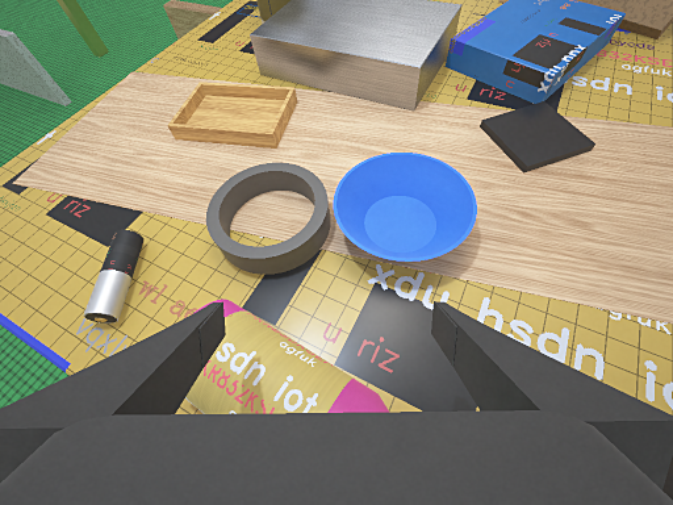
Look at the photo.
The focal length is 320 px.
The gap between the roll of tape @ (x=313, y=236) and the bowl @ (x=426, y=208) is 0.8 cm.
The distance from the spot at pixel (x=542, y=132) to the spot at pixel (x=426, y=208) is 14.0 cm.
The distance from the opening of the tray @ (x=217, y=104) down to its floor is 1.3 cm.
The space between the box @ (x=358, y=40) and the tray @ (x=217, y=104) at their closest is 3.0 cm.
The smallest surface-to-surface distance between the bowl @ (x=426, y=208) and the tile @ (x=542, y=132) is 7.6 cm.
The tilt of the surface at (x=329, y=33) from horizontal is 0 degrees.
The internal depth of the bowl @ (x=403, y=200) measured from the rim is 2.6 cm.
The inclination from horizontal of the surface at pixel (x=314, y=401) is 14 degrees.
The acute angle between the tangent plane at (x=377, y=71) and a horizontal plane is 90 degrees.
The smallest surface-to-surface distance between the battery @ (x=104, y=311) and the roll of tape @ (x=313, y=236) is 5.9 cm.
